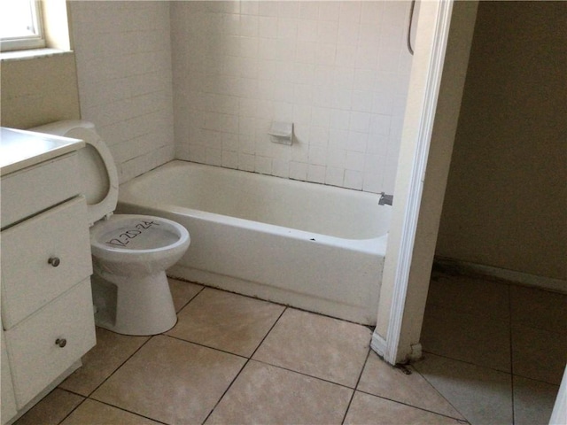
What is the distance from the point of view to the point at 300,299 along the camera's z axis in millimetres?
2404

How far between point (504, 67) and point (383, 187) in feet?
2.67

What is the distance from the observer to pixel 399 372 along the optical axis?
2.04 m

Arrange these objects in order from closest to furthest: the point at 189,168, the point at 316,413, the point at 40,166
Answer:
the point at 40,166
the point at 316,413
the point at 189,168

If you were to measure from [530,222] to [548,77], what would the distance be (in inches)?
28.4

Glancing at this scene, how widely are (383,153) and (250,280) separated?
0.96 metres

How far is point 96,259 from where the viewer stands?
208cm

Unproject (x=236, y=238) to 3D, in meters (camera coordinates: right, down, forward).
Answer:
(-0.22, 0.12, 2.41)

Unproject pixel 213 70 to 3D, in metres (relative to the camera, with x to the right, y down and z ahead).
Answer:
(-0.39, -0.79, 2.90)

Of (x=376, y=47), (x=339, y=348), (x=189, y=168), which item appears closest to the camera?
(x=339, y=348)

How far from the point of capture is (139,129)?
2797mm

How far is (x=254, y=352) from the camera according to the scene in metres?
2.11

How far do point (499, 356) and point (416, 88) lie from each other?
3.91ft

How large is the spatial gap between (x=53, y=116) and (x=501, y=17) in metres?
2.04

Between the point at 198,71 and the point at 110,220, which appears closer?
the point at 110,220

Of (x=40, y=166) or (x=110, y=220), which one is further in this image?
(x=110, y=220)

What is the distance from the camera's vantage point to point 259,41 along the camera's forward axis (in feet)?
9.02

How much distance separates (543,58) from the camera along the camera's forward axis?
2.39 m

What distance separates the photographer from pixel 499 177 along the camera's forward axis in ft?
8.61

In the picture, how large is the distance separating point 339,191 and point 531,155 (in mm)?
960

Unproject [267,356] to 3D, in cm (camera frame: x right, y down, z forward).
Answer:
(-7, 58, 209)

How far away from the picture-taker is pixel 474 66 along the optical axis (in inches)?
98.4
